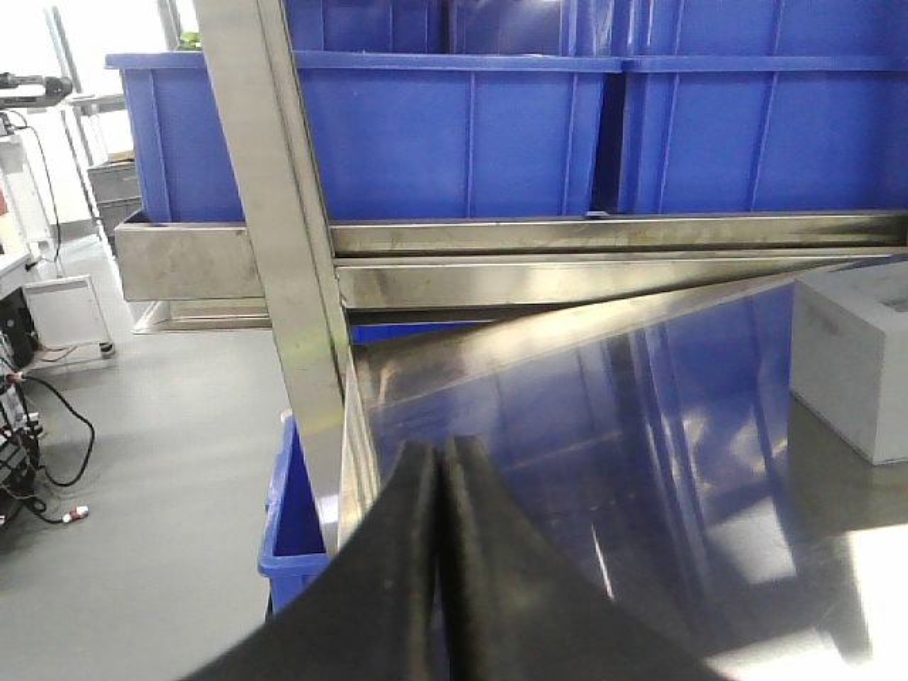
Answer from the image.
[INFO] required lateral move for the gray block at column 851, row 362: right
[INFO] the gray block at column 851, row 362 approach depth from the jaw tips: 248mm
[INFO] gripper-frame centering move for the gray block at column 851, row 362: right by 232mm; down by 99mm
